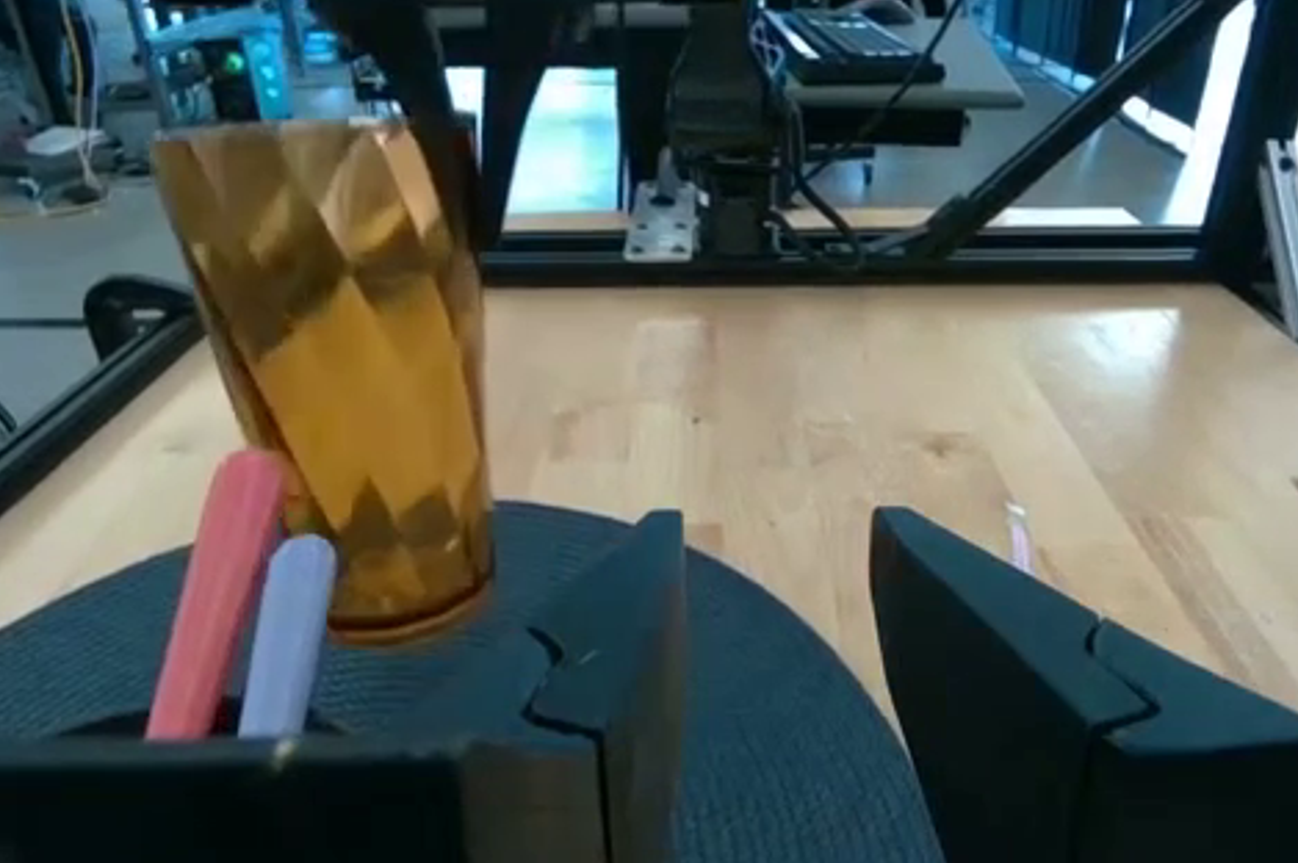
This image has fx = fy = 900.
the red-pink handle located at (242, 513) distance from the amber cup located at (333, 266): 72 millimeters
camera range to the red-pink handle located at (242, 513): 241 millimeters
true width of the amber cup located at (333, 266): 72 millimeters
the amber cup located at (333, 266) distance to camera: 230 millimeters
